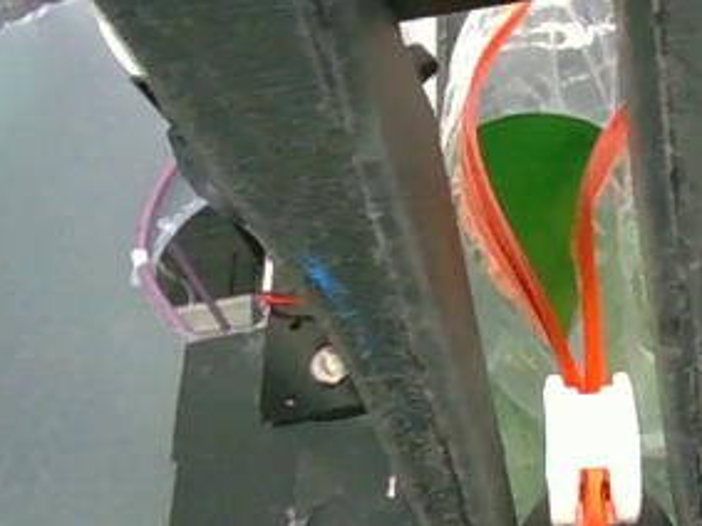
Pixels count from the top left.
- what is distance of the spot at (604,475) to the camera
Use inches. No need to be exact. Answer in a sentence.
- From where the picture was taken, the spot at (604,475) is about 5 inches away.
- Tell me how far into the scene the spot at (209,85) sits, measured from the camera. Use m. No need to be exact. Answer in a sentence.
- The spot at (209,85) is at a depth of 0.09 metres.
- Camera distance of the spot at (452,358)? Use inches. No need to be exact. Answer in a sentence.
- Relative to the camera, the spot at (452,358) sits at a depth of 4 inches.
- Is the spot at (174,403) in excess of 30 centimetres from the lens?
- Yes.
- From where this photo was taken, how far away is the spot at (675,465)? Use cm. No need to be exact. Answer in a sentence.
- The spot at (675,465) sits 10 centimetres from the camera.
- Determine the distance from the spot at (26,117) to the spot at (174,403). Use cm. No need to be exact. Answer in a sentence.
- The real-world distance between the spot at (26,117) and the spot at (174,403) is approximately 26 centimetres.
